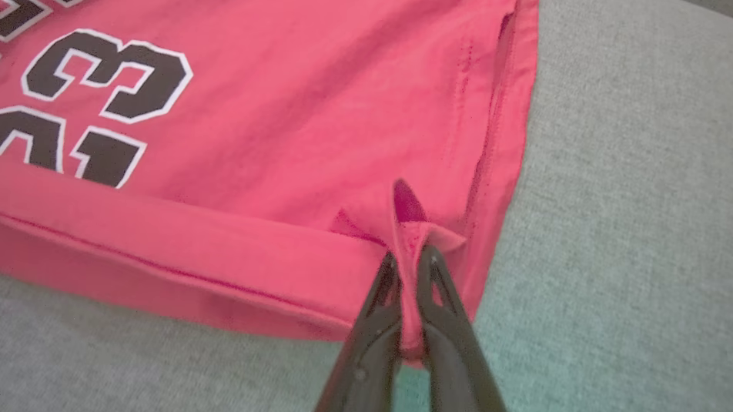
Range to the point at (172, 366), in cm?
It's roughly 14.0 centimetres from the lens.
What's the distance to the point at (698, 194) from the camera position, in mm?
Depth: 148 millimetres.
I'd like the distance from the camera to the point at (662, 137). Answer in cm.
16.1 centimetres.
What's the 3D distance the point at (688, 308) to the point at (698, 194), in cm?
Estimated: 5.2 centimetres.
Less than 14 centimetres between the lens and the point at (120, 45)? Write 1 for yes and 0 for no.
0
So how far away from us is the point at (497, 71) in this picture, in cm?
I'd say 17.5 centimetres.
